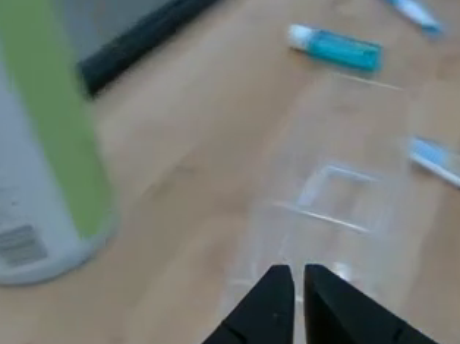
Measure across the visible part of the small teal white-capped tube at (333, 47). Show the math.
Actual size ≈ 9.5 cm
Endpoints: (287, 35), (380, 60)
Size in the image = √((380 - 287)² + (60 - 35)²) = 96 px
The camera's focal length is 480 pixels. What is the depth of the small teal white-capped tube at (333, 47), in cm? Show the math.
Distance = focal length · actual size / size in the image = 480 · 9.5 / 96 = 47.5 cm
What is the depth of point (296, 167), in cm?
36.2
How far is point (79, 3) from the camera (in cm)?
234.9
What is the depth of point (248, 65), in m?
0.456
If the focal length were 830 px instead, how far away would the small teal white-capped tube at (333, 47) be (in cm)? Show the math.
Distance = focal length · actual size / size in the image = 830 · 9.5 / 96 = 82.1 cm
